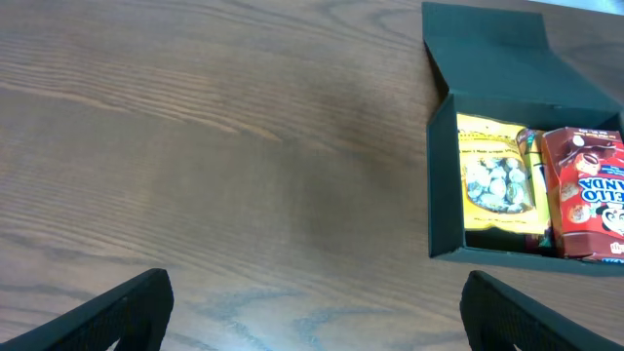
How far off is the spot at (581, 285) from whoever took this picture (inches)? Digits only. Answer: 14.5
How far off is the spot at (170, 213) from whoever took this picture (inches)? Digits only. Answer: 15.2
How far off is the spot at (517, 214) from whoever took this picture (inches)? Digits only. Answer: 14.1
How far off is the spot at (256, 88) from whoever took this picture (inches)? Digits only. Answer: 17.9
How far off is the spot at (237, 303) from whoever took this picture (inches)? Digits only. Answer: 13.8
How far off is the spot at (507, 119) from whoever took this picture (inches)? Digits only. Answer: 15.9
